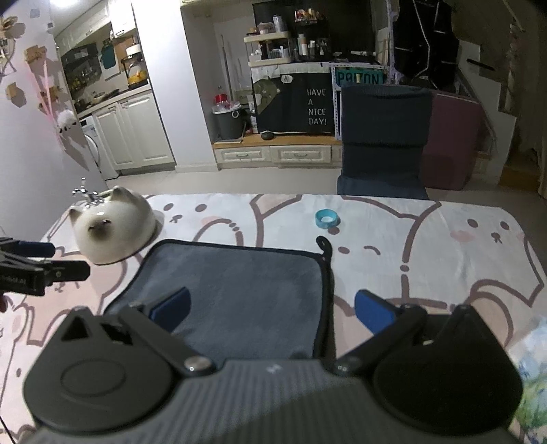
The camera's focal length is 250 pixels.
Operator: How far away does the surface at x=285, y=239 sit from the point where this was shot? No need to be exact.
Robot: 40 centimetres
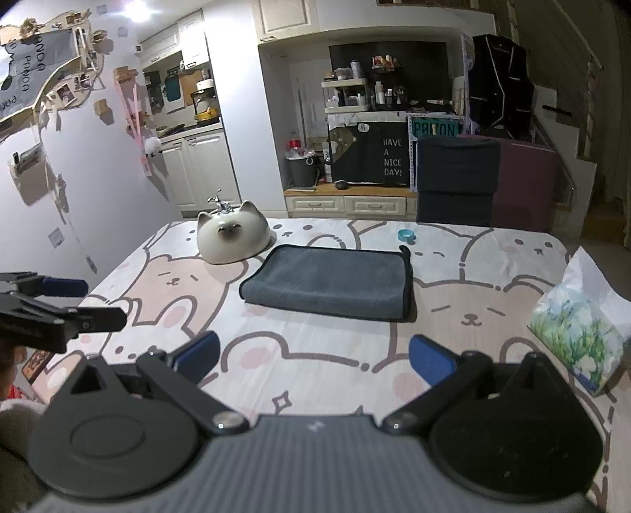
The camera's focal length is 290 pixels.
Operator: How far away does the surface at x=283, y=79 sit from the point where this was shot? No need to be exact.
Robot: 209 centimetres
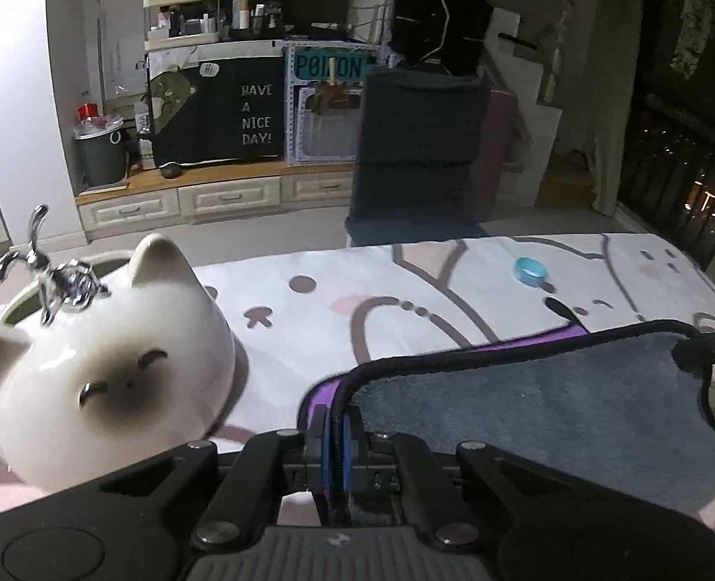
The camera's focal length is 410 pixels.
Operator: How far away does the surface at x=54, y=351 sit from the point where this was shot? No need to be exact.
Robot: 15 centimetres
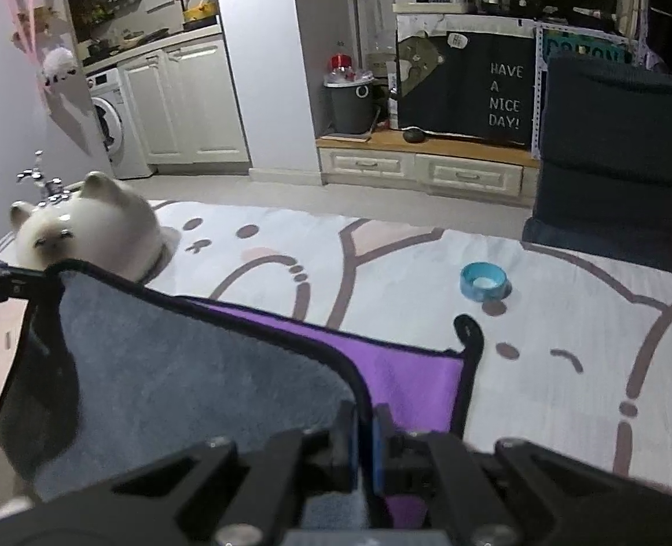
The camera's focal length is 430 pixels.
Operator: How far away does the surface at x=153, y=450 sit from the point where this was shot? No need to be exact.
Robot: 18 centimetres
